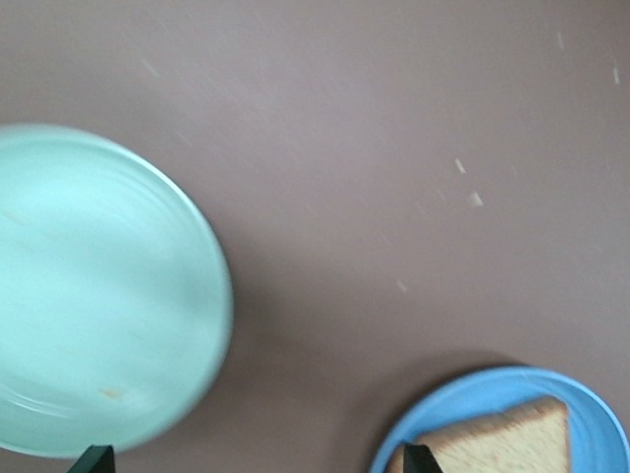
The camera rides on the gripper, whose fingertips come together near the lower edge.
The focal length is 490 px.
Along the hand's up/down axis, how far is the slice from the gripper's pointing line? In centimetres, please. No need to be exact. Use a full sentence.
The vertical component of the slice's offset from the gripper axis, in the wrist image, is 9 centimeters down.
How far is the slice laterally from where the fingertips are? In centimetres, please. No need to be exact. Use a full sentence.
The side-to-side move that centers the gripper on the slice is 16 centimeters to the right.
Could you tell me how far to the left or right the blue plate at pixel column 599, row 444 is from the fingers? In centimetres, please. No need to be exact. Use a full sentence.
To be in line with the blue plate at pixel column 599, row 444, the fingertips should slide 24 centimeters to the right.
By how much should the gripper move forward to bring its tips level with the blue plate at pixel column 599, row 444? In centimetres, please. No need to be exact. Use a full sentence.
The forward distance from the fingertips along the tool axis to the blue plate at pixel column 599, row 444 is 19 centimeters.
